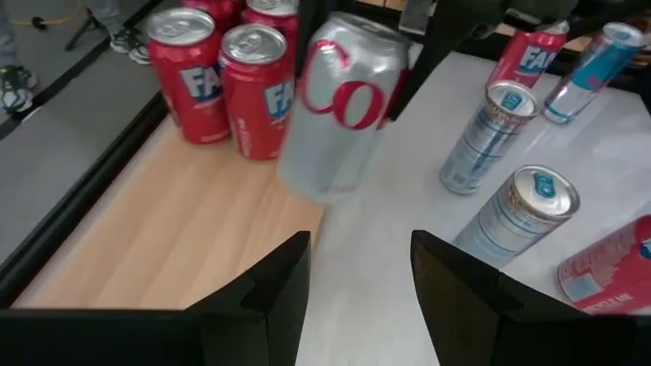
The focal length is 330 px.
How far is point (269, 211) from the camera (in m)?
0.318
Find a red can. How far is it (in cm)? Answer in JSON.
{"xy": [184, 36], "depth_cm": 26.5}
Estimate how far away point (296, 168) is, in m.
0.233
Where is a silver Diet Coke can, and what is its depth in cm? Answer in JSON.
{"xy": [356, 60], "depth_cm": 17.8}
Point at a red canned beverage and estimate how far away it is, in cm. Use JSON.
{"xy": [256, 71], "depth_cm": 26.2}
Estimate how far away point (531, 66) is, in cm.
46.4
